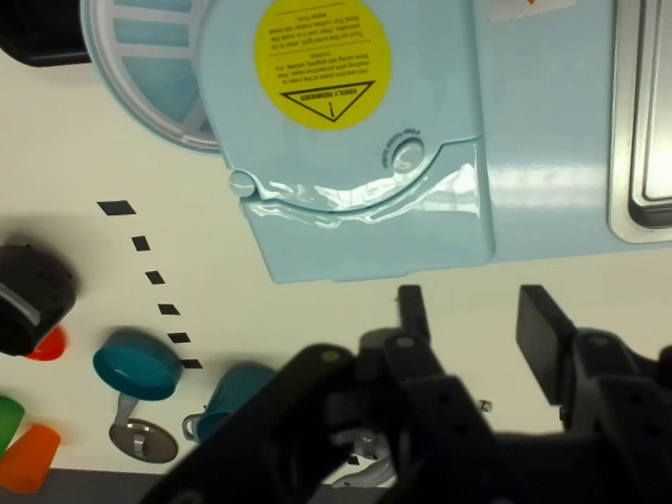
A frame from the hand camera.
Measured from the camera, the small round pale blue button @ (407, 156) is 10.2 in away.
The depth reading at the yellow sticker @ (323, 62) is 9.5 in.
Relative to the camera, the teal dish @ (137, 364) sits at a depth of 29.3 in.
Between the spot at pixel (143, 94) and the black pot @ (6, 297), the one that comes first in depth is the spot at pixel (143, 94).
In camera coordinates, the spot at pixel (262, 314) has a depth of 25.5 in.
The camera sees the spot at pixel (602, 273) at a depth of 18.9 in.
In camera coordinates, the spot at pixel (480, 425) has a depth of 3.5 in.
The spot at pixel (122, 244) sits 24.6 in from the camera.
